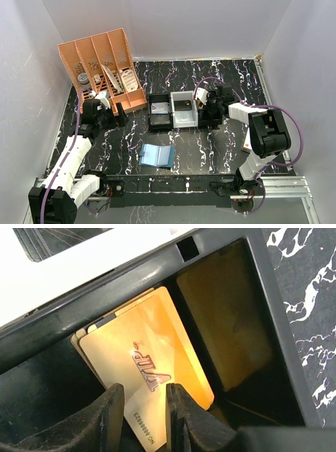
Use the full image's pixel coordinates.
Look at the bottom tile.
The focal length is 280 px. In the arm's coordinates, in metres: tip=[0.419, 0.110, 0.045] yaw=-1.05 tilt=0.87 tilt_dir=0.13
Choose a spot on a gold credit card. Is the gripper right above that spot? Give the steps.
Gold credit card: pixel (145, 367)
Going straight down, the gripper lands at: (131, 381)
Error right in the image ≈ 0.009 m
Error up in the image ≈ 0.008 m
Image right, in the arm's axes = (cos(yaw), sin(yaw)) = (cos(-1.05), sin(-1.05)) = (0.498, -0.867)
Image up, in the arm's axes = (-sin(yaw), cos(yaw)) = (0.867, 0.498)
Move = error right * image right + error up * image up = 0.009 * (0.498, -0.867) + 0.008 * (0.867, 0.498) = (0.011, -0.004) m
Goal = tip + move = (0.419, 0.110) + (0.011, -0.004) = (0.430, 0.106) m
Length of the move = sqrt(0.011^2 + (-0.004)^2) = 0.012 m
Lined up (within 0.02 m)? 0.012 < 0.02, so yes
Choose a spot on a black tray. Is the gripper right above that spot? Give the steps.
Black tray: pixel (73, 316)
Going straight down, the gripper lands at: (131, 381)
Error right in the image ≈ -0.044 m
Error up in the image ≈ 0.034 m
Image right, in the arm's axes = (cos(yaw), sin(yaw)) = (cos(-1.05), sin(-1.05)) = (0.498, -0.867)
Image up, in the arm's axes = (-sin(yaw), cos(yaw)) = (0.867, 0.498)
Move = error right * image right + error up * image up = -0.044 * (0.498, -0.867) + 0.034 * (0.867, 0.498) = (0.008, 0.055) m
Goal = tip + move = (0.419, 0.110) + (0.008, 0.055) = (0.427, 0.165) m
Length of the move = sqrt(0.008^2 + 0.055^2) = 0.056 m
Lined up (within 0.02 m)? 0.056 >= 0.02, so no
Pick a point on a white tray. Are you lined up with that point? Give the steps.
White tray: pixel (2, 288)
Going straight down, the gripper lands at: (131, 381)
Error right in the image ≈ -0.062 m
Error up in the image ≈ 0.041 m
Image right, in the arm's axes = (cos(yaw), sin(yaw)) = (cos(-1.05), sin(-1.05)) = (0.498, -0.867)
Image up, in the arm's axes = (-sin(yaw), cos(yaw)) = (0.867, 0.498)
Move = error right * image right + error up * image up = -0.062 * (0.498, -0.867) + 0.041 * (0.867, 0.498) = (0.005, 0.074) m
Goal = tip + move = (0.419, 0.110) + (0.005, 0.074) = (0.424, 0.184) m
Length of the move = sqrt(0.005^2 + 0.074^2) = 0.074 m
Lined up (within 0.02 m)? 0.074 >= 0.02, so no
